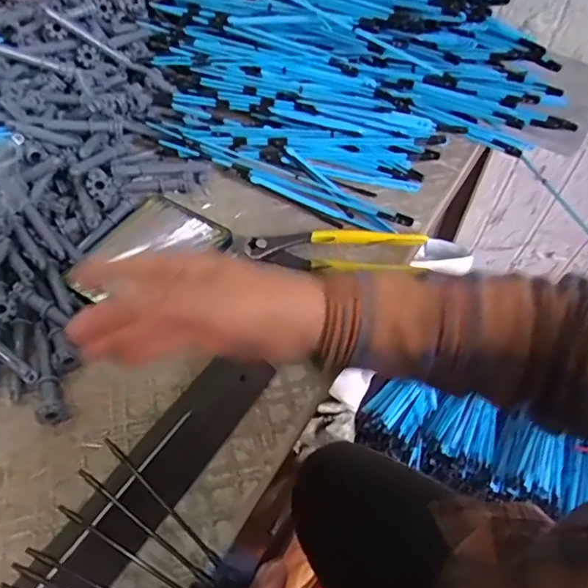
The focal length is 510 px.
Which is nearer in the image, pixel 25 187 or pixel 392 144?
pixel 25 187

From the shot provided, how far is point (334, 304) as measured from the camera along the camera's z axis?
305mm

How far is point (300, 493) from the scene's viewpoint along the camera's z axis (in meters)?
0.631

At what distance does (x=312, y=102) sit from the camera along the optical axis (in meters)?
0.536

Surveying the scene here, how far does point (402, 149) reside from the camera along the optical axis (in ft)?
1.732

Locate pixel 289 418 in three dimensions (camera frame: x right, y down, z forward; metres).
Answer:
(-0.003, 0.093, 0.381)

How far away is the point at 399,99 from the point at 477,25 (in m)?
0.115

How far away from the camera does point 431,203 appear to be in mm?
515

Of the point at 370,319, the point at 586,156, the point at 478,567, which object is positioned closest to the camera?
the point at 370,319

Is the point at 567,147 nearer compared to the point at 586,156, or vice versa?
the point at 567,147

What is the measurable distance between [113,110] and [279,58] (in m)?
0.186

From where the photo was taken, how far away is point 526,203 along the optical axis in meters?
0.813

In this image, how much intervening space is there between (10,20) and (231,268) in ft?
1.531

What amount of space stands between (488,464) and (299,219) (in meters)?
0.649

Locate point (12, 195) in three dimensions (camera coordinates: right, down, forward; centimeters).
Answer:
(-24.9, -8.7, 45.4)

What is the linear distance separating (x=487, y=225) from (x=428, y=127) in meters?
0.438

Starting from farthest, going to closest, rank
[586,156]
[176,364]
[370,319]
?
[586,156], [176,364], [370,319]

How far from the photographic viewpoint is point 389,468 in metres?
0.607

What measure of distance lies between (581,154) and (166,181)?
56.6cm

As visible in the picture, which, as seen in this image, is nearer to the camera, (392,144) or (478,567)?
(478,567)

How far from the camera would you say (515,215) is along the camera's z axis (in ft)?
2.788

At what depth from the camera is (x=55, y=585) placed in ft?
0.954

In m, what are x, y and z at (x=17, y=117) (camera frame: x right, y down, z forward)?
(-0.262, -0.167, 0.487)
